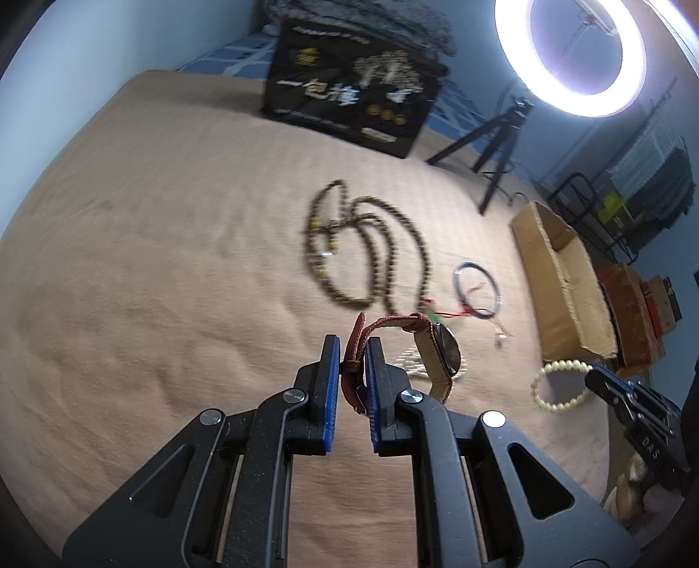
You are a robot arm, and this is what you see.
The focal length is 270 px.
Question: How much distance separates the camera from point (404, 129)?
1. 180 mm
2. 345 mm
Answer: 2

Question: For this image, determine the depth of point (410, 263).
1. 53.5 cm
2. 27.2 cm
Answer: 2

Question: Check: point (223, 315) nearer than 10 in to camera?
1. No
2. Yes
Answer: 2

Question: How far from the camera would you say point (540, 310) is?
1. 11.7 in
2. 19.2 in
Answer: 1

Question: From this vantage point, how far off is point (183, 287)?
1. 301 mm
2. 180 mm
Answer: 2

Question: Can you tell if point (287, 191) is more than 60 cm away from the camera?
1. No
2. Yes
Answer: 1

